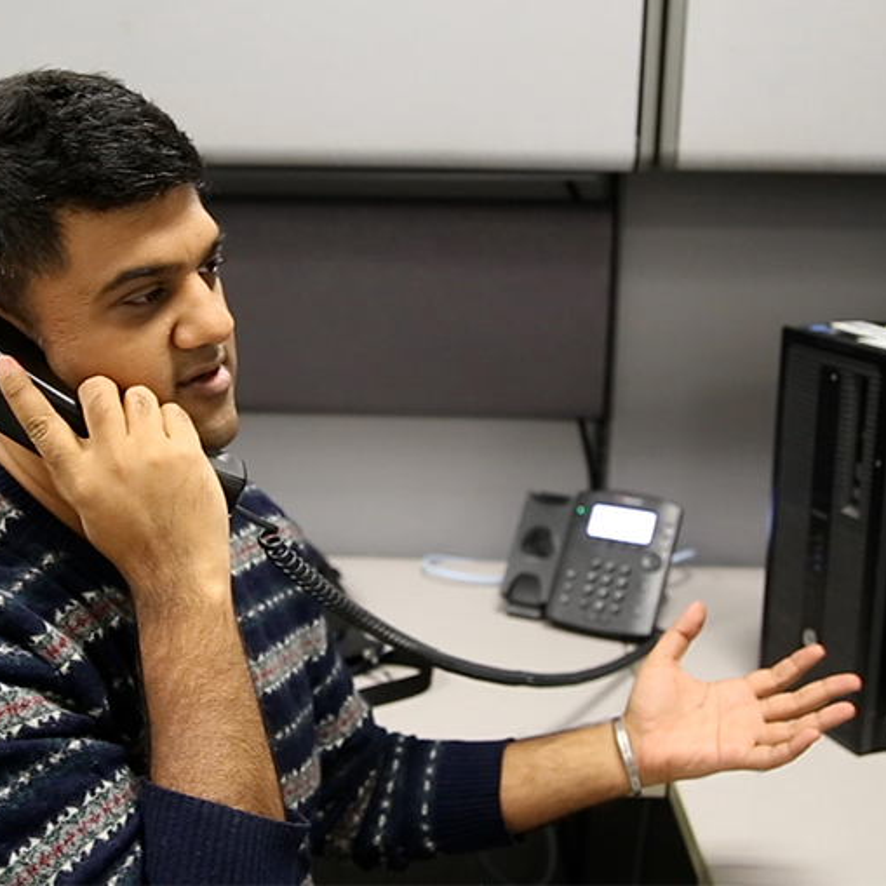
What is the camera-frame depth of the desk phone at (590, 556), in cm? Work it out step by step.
Edges: (514, 539), (668, 576)
Real size across the line of sight: about 18.5 cm
Size in the image = sqrt((668 - 514)^2 + (576 - 539)^2) = 158 px
Focal length: about 1160 px
Distance from the camera = focal length * real size / size in the image = 1160 * 18.5 / 158 = 135.8 cm
